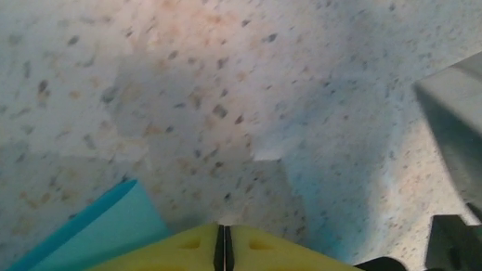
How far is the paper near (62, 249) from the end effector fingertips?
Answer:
4.0 cm
